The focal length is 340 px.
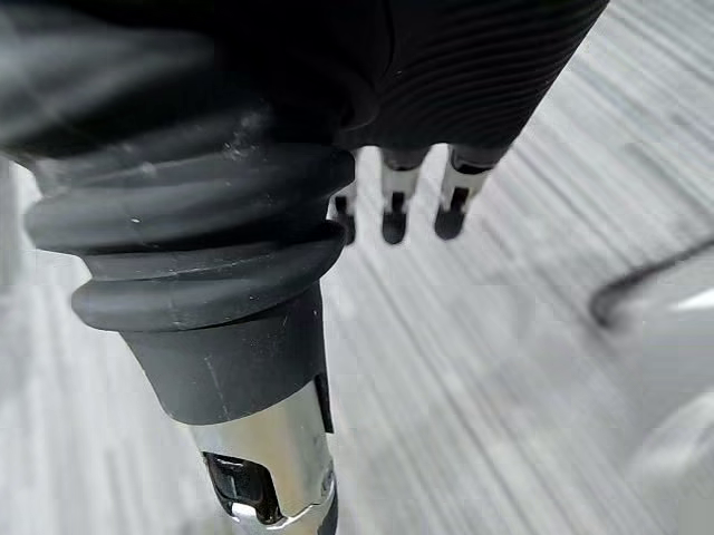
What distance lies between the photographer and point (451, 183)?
147 mm

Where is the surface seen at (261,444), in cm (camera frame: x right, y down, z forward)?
(-2.1, 3.9, 8.1)

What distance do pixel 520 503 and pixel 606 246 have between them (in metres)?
0.392

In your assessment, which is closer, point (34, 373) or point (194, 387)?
point (194, 387)

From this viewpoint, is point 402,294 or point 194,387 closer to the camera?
point 194,387

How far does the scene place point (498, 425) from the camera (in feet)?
1.673

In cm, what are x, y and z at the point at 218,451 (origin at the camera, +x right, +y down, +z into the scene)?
(-3.1, 4.1, 8.0)

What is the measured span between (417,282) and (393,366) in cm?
15.2

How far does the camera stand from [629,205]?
485 millimetres

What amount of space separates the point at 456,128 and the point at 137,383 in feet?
3.265

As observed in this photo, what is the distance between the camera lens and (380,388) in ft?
1.933

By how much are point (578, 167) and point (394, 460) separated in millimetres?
552

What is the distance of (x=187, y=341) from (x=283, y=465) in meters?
0.044

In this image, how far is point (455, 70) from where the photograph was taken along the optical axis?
61 millimetres

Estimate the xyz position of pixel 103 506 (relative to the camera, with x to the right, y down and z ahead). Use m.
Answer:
(-0.617, 0.570, 0.840)

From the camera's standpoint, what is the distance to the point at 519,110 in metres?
0.087

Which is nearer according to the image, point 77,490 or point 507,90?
point 507,90

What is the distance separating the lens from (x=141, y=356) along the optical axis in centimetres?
6.7

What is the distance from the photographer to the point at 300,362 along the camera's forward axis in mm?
81

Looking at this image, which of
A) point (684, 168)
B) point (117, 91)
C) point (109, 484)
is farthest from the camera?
point (109, 484)

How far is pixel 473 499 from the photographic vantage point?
1.664ft

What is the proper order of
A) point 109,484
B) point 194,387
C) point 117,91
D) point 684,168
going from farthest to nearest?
point 109,484
point 684,168
point 194,387
point 117,91

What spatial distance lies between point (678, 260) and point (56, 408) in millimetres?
1468
